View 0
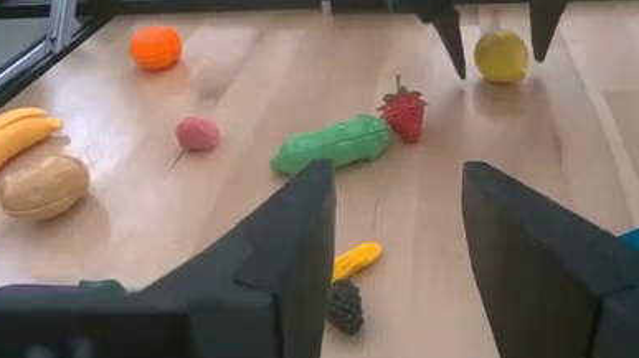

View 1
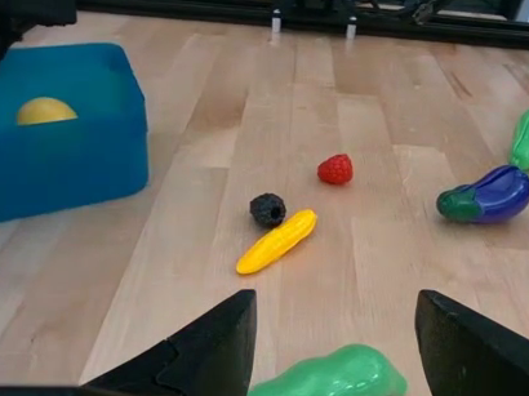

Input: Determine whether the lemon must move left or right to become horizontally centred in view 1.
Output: Right.
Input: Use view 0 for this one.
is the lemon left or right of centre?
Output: Right.
